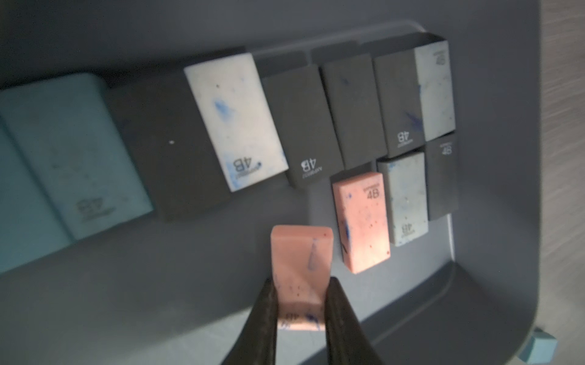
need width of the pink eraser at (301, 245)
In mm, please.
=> 23 mm.
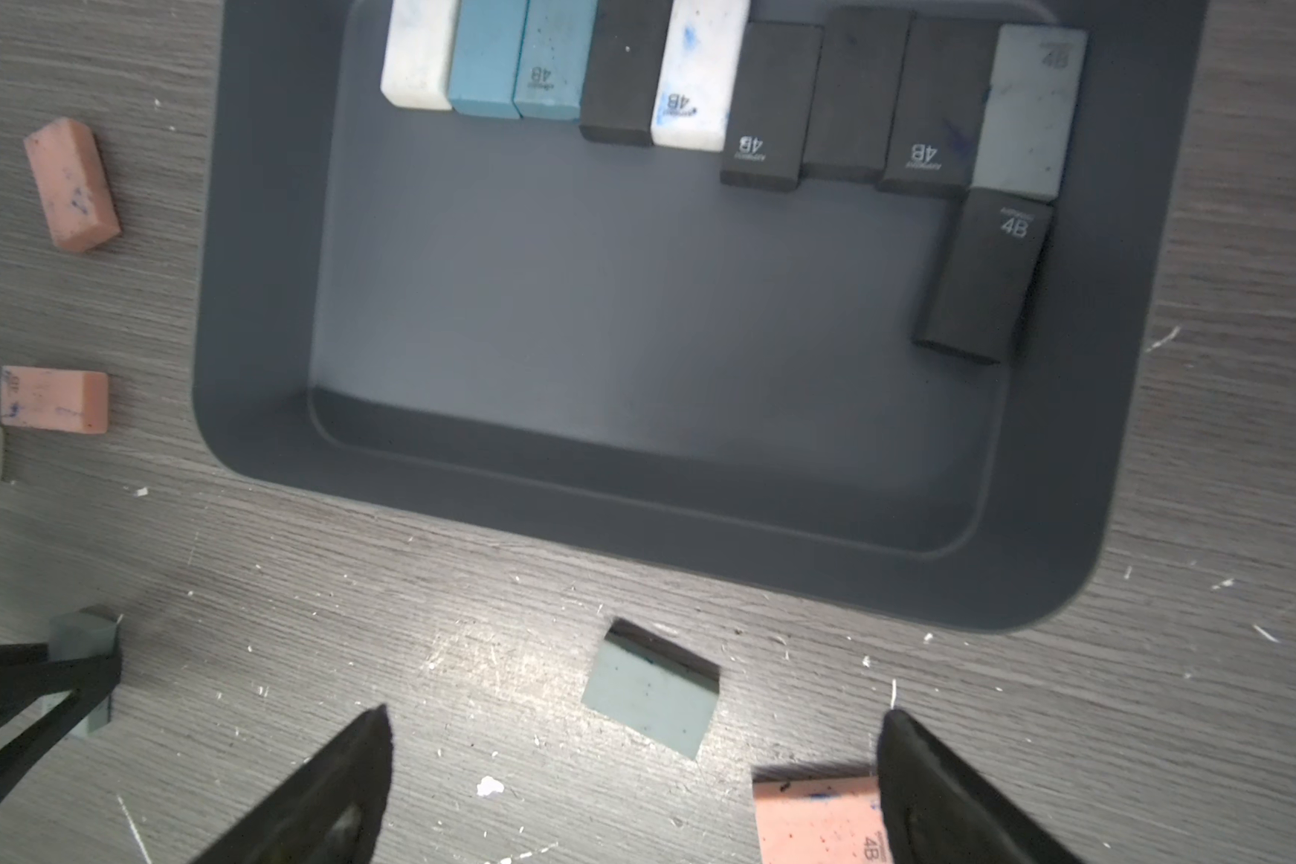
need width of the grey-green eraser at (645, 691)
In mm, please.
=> 26 mm.
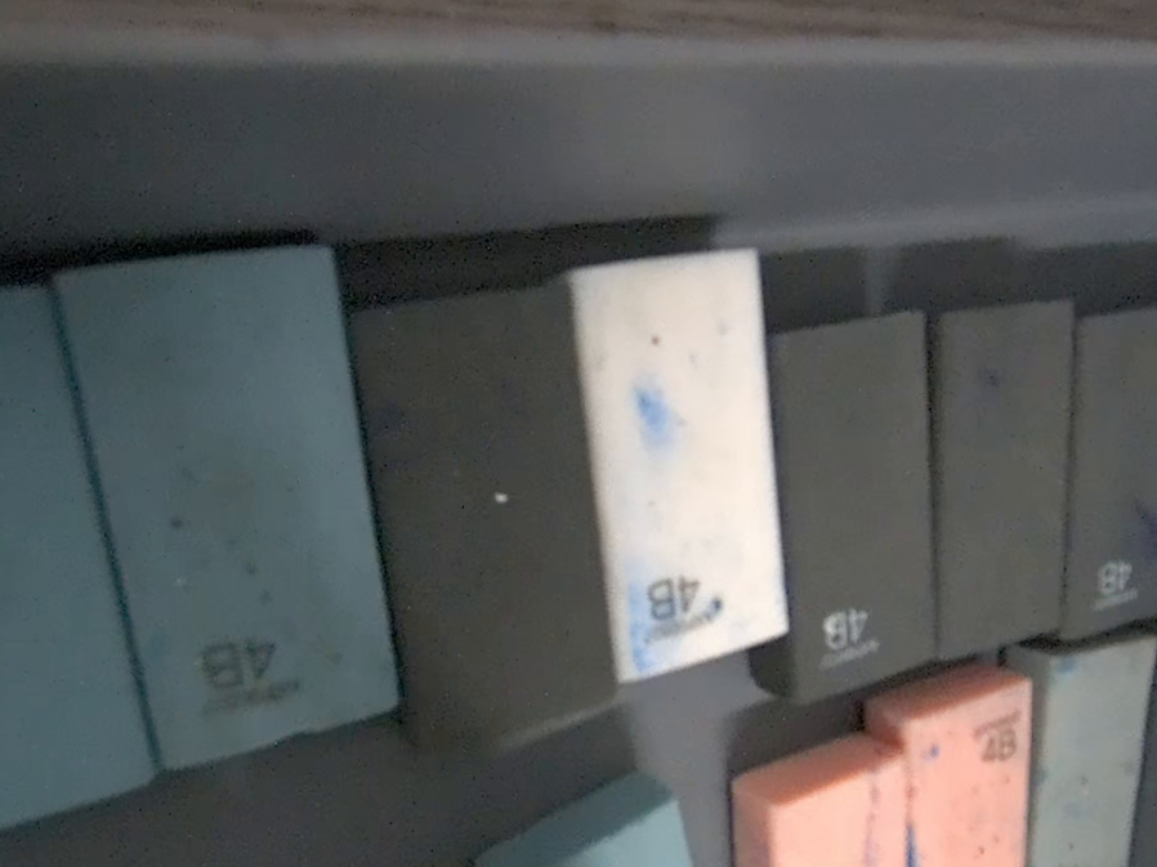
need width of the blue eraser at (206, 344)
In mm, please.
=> 23 mm.
